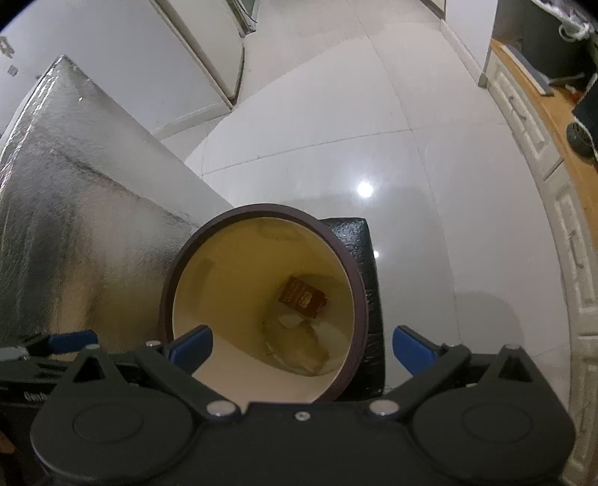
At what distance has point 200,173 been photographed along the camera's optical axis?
1.025m

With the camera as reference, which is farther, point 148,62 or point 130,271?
point 148,62

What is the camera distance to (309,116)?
3.110 ft

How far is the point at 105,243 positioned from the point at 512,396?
435 mm

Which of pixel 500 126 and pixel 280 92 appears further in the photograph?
pixel 280 92

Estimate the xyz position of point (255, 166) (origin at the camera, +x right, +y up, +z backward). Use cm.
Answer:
(-17.9, 33.9, -95.5)

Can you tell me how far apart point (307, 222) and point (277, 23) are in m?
1.641

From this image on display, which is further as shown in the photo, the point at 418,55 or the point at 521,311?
the point at 418,55

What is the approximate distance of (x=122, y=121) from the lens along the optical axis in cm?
36.2

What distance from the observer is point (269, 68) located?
1079mm

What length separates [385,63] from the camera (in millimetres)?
927

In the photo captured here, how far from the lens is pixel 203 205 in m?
0.595

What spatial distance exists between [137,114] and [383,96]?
1048mm

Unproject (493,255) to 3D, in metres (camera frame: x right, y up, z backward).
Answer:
(0.552, 0.013, -0.680)

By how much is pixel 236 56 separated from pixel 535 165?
1356 millimetres

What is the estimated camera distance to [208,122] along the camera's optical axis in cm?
108.9

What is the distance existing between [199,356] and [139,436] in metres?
0.076

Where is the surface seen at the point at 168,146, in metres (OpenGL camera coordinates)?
(-0.657, 0.547, -1.142)

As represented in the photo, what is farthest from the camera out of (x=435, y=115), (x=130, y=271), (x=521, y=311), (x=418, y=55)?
(x=418, y=55)

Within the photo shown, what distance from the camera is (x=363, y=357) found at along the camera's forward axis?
485 mm

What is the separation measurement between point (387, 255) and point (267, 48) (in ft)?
4.047

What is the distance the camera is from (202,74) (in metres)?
0.840

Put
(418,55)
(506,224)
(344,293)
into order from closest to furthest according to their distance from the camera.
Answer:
(344,293) < (506,224) < (418,55)
